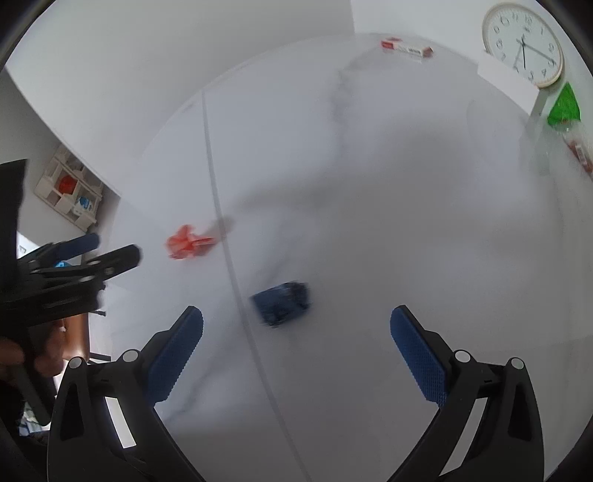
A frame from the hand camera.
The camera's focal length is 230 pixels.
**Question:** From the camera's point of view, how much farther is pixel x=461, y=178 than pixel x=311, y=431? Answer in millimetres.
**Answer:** roughly 72 mm

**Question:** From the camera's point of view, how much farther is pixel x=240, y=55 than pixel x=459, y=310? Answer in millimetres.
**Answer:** roughly 605 mm

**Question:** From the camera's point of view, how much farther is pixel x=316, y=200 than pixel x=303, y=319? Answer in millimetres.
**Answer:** roughly 53 mm

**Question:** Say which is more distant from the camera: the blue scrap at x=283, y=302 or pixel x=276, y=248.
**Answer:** pixel x=276, y=248

